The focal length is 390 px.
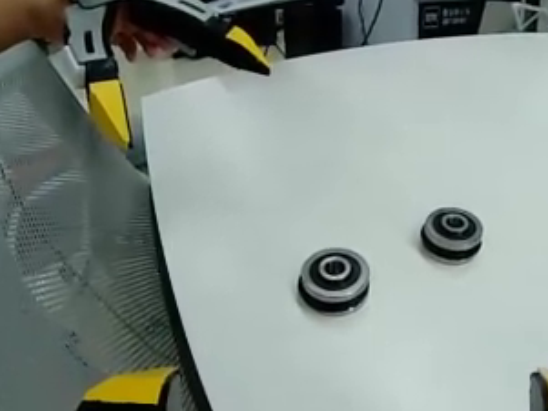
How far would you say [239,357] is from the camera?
21.0cm

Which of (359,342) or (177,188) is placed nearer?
(359,342)

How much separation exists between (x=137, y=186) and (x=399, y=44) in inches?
23.85

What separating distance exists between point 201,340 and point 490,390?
168mm

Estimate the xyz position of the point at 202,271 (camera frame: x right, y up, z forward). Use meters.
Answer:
(-0.052, -0.047, 0.271)

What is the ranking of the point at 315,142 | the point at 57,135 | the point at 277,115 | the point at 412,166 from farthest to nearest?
the point at 277,115 > the point at 315,142 > the point at 412,166 > the point at 57,135

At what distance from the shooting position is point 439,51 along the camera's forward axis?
25.85 inches

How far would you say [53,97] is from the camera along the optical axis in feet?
0.95

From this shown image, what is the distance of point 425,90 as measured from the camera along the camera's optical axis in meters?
0.50

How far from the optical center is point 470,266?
0.24 meters

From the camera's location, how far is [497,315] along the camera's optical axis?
0.655ft

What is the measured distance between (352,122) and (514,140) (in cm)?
18.8

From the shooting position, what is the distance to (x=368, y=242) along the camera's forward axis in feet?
0.89

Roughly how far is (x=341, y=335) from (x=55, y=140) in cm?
25.7

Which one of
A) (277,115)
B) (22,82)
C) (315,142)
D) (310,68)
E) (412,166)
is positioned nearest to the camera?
(22,82)

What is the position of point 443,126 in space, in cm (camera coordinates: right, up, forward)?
(19.1, 9.1, 40.3)

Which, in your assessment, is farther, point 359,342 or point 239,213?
point 239,213

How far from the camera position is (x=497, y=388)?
0.534ft

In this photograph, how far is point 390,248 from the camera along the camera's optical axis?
0.864 ft

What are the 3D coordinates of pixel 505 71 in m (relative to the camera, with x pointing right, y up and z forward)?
(0.393, 0.236, 0.553)

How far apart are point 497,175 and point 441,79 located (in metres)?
0.28

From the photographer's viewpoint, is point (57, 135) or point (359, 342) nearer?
point (359, 342)

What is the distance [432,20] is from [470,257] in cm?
204.9
